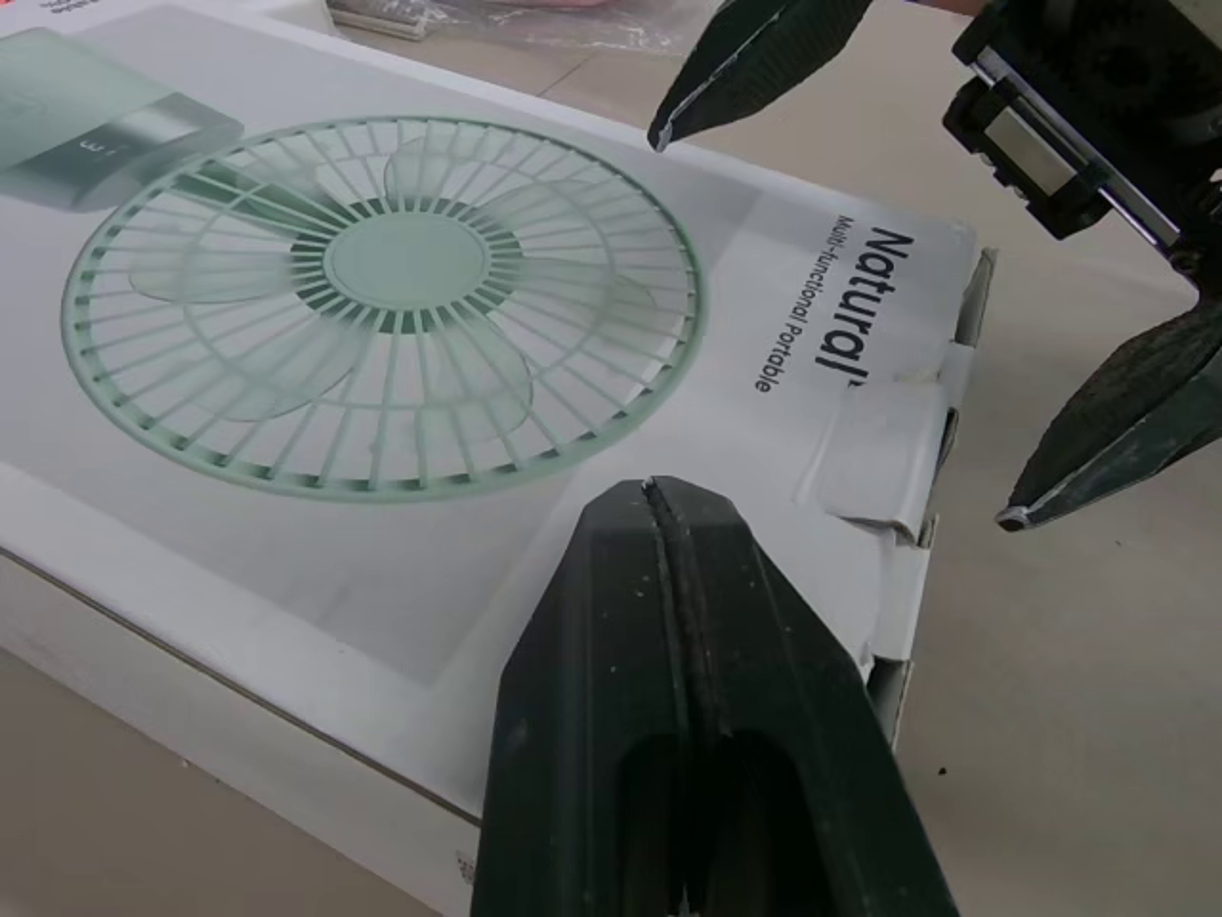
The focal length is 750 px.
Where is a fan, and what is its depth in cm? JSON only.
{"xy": [375, 310], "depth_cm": 12.9}
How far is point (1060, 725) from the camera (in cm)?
16.5
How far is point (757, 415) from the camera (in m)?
0.123
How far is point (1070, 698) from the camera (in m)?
0.170
